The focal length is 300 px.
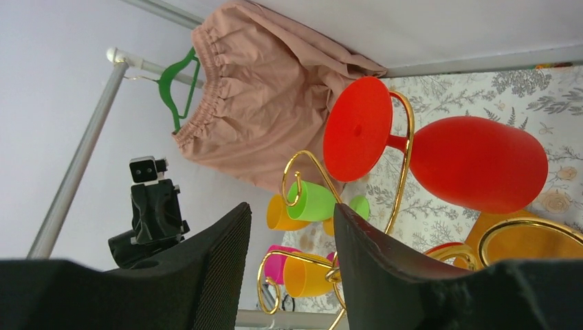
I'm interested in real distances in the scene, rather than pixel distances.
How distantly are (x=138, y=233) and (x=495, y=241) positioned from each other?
0.536 m

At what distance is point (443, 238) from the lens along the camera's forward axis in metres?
0.495

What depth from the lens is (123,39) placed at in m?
0.711

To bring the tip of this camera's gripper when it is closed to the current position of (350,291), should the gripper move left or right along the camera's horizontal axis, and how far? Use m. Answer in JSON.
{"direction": "right", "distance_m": 0.021}

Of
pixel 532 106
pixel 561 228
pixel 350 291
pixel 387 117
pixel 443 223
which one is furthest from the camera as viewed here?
pixel 443 223

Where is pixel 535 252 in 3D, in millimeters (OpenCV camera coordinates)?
(301, 105, 367)

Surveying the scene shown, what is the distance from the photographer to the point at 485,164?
0.721 ft

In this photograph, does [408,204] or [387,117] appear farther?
[408,204]

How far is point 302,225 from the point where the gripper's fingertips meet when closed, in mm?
571

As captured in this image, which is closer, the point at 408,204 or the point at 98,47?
the point at 408,204

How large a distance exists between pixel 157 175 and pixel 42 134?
1.266ft

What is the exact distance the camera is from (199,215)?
87.5cm

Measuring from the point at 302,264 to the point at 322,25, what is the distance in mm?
469

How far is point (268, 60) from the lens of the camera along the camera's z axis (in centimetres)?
62.3

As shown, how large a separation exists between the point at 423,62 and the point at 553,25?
0.251m

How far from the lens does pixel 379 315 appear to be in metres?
0.071

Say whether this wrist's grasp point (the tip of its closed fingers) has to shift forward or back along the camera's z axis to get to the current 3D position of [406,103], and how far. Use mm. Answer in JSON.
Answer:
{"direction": "forward", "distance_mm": 29}

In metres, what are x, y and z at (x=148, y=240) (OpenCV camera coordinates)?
(-0.230, 0.115, 0.468)

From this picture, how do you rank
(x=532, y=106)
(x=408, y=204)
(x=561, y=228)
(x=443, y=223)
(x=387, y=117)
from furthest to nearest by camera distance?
(x=408, y=204), (x=443, y=223), (x=532, y=106), (x=561, y=228), (x=387, y=117)

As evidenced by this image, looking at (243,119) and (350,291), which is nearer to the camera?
(350,291)

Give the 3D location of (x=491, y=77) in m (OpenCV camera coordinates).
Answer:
(0.323, -0.149, 0.483)

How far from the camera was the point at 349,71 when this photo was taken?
0.709 metres

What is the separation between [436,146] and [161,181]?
0.443 metres

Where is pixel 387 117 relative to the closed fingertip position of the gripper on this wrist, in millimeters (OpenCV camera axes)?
(58, -49, 33)

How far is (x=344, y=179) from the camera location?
206 millimetres

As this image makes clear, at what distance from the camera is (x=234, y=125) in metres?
0.706

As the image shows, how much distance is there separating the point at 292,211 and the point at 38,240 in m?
0.408
